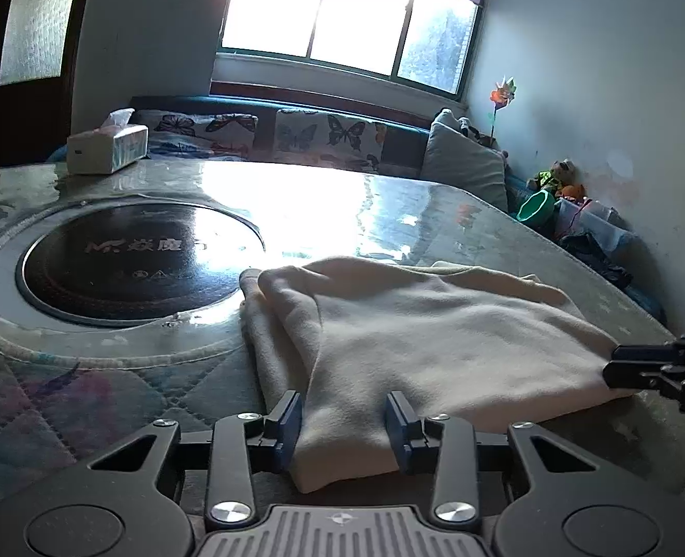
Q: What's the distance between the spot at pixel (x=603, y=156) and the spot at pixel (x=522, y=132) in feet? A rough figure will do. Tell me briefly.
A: I'd say 2 ft.
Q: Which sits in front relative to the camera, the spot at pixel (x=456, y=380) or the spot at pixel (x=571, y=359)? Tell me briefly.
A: The spot at pixel (x=456, y=380), I think.
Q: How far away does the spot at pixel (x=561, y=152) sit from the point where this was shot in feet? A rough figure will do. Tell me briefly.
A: The depth is 7 ft.
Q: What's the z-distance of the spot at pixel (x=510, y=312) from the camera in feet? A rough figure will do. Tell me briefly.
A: Roughly 1 ft.
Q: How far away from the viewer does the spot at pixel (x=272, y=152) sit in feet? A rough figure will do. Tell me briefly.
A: Around 6 ft.
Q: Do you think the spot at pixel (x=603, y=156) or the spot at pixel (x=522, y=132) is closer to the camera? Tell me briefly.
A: That would be the spot at pixel (x=603, y=156).
